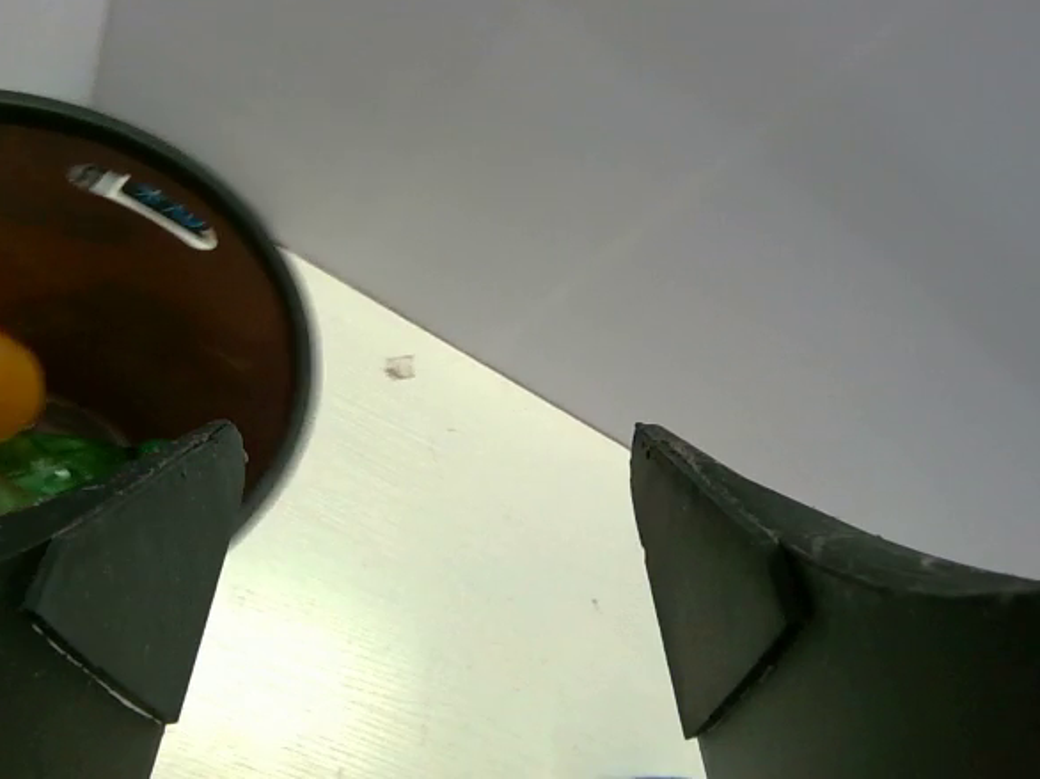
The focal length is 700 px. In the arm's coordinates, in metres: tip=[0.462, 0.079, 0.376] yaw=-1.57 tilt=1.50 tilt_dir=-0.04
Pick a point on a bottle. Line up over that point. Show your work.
Bottle: at (4, 396)
Going straight down, the gripper lands at: (125, 681)
Offset right in the picture: about -0.098 m
Offset up in the picture: about 0.081 m
Picture right, in the arm's axes = (cos(yaw), sin(yaw)) = (cos(-1.57), sin(-1.57)) = (0.001, -1.000)
Picture up, in the arm's axes = (-sin(yaw), cos(yaw)) = (1.000, 0.001)
Move = offset right * picture right + offset up * picture up = -0.098 * (0.001, -1.000) + 0.081 * (1.000, 0.001) = (0.081, 0.098) m
New position = tip + move = (0.462, 0.079) + (0.081, 0.098) = (0.543, 0.177) m
Length of the move = sqrt(0.081^2 + 0.098^2) = 0.127 m
Lined up before moving (within 0.02 m)? 0.127 >= 0.02, so no
